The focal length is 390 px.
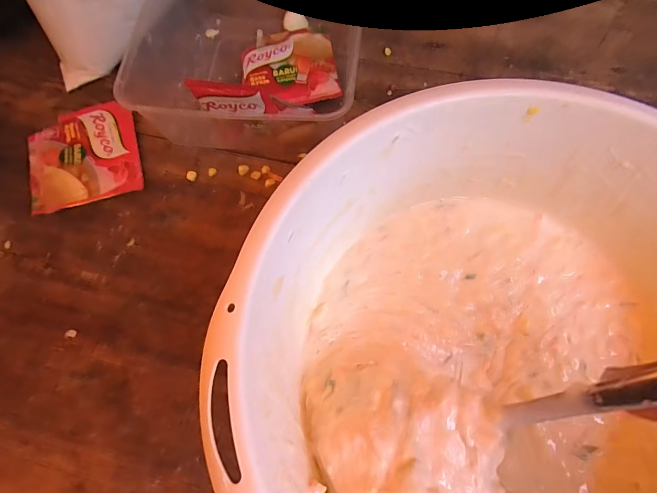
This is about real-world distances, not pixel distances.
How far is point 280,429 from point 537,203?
19.0cm

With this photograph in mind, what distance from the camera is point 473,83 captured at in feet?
0.605

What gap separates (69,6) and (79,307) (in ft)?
0.709

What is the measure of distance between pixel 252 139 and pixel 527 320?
8.73 inches

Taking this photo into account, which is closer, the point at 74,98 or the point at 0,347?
the point at 0,347

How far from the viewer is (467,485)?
5.46 inches

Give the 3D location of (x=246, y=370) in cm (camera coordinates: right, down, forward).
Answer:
(-3.1, 4.7, 14.7)

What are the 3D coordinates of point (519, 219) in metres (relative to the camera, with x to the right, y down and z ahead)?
(0.116, -0.016, 0.235)

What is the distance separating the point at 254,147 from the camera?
0.294m

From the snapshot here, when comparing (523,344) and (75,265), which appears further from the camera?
(75,265)

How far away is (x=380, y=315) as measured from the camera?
0.210 meters

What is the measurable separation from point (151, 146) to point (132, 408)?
7.32 inches

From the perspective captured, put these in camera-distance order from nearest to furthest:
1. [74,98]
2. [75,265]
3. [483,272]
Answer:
[483,272] → [75,265] → [74,98]

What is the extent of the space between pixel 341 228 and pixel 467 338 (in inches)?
3.63

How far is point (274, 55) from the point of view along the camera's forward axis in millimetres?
309

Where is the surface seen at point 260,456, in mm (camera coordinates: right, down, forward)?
(-24, 75, 138)

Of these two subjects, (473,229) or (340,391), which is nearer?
(340,391)

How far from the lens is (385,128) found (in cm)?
18.2

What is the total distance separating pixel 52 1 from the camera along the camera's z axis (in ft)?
0.916

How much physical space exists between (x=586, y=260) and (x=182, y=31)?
350mm

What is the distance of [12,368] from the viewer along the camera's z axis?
0.244 meters

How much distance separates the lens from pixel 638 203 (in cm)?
20.0

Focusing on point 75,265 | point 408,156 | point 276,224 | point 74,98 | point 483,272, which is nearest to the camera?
point 276,224
